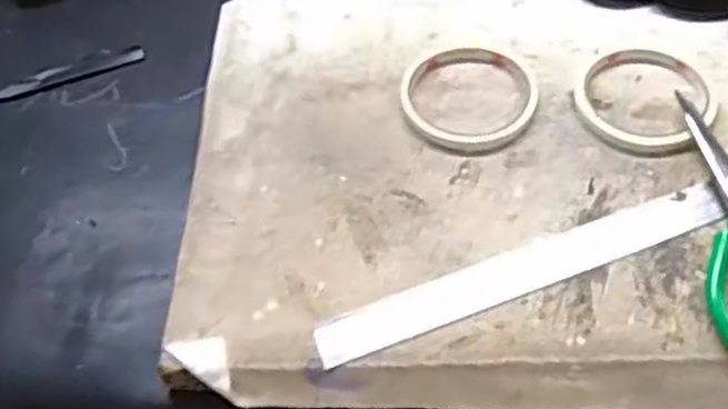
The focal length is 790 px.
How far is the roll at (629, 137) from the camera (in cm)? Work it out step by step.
Endpoints: (572, 104), (717, 105)
Physical size ≈ 9.3 cm
Apparent size = √((717 - 572)² + (105 - 104)²) = 145 px
Depth = focal length × physical size / apparent size = 790 × 9.3 / 145 = 50.7 cm
